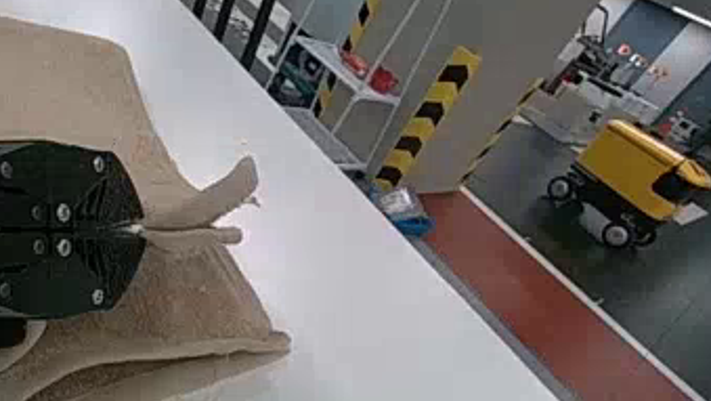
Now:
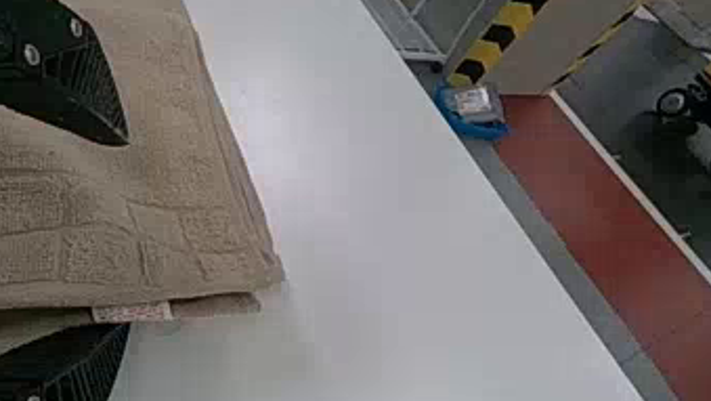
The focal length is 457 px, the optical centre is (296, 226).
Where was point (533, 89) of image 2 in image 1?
[446, 186]
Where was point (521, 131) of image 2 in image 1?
[443, 223]
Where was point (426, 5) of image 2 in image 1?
[344, 124]
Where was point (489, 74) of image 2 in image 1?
[406, 177]
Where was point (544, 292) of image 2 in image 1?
[506, 366]
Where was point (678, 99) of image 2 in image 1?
[563, 185]
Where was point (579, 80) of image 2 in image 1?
[481, 176]
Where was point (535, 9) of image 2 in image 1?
[435, 122]
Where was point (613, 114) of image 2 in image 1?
[515, 202]
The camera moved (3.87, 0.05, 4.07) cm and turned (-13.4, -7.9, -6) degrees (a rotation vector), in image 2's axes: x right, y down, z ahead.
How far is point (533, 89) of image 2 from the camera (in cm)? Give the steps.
In image 1: (446, 186)
Lens distortion: small
Without the rotation = (446, 186) rotated by (13.4, 7.9, 6) degrees = (539, 90)
Disparity in x = 539 - 533 = 6 px, too small to triangulate
Depth by eye: about 247.9 cm
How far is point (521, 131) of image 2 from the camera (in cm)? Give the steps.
In image 1: (443, 223)
Lens distortion: small
Without the rotation = (443, 223) rotated by (13.4, 7.9, 6) degrees = (527, 131)
Disparity in x = 527 - 521 = 6 px, too small to triangulate
Depth by eye: about 226.2 cm
